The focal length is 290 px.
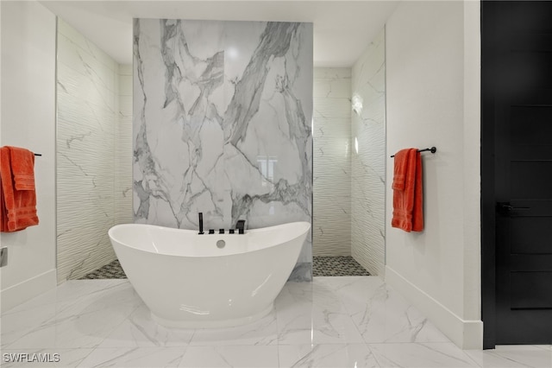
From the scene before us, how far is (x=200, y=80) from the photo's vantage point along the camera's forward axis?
2.79 metres

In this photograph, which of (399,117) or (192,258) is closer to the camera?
(192,258)

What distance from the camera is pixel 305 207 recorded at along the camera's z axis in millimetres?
2846

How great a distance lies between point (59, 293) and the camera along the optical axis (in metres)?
2.54

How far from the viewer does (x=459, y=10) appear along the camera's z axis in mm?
1737

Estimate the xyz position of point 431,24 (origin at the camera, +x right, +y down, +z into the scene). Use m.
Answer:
(1.09, -1.11, 2.04)

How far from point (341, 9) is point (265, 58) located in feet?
2.62

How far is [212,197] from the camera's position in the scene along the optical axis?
2.79m

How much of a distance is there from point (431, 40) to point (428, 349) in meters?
2.00

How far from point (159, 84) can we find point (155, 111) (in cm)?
27

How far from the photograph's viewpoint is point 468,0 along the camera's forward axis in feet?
5.59

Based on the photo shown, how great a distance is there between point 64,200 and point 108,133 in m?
1.11

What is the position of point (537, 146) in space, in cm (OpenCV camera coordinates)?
(155, -22, 173)

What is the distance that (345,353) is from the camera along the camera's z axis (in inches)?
65.7

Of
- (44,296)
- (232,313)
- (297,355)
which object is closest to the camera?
(297,355)

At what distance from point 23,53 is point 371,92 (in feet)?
10.5

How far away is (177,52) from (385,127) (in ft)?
7.00

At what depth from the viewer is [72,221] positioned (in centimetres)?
295

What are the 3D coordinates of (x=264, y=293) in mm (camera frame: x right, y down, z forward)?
(-79, 738, 1979)

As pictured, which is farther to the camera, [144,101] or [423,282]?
[144,101]

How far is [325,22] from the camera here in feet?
9.29

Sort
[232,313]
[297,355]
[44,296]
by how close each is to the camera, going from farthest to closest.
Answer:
[44,296], [232,313], [297,355]

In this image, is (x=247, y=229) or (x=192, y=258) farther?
(x=247, y=229)
